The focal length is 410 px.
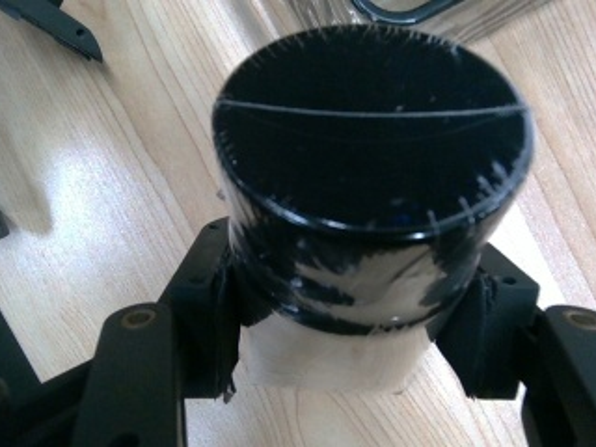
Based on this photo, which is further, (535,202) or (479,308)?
(535,202)

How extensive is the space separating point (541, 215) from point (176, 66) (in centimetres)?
15.7

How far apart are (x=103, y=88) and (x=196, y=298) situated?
0.419ft

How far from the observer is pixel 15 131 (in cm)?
16.4

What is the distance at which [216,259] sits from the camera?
0.268ft

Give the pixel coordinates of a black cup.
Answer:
(371, 168)

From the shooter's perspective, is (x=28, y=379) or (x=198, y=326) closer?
(x=198, y=326)

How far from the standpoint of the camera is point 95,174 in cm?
16.4

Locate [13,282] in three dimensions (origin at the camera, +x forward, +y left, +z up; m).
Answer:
(0.167, 0.118, -0.025)

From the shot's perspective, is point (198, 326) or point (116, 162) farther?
point (116, 162)

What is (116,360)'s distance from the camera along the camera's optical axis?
6.0cm

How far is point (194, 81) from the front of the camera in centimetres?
16.1

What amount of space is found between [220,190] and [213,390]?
0.322 feet

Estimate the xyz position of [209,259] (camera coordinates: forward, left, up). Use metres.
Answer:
(0.082, 0.018, -0.007)

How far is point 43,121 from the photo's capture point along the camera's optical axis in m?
0.164

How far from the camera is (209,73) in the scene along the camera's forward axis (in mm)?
160

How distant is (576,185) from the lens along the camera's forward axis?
0.158m

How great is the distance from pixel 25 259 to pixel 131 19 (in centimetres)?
10.7
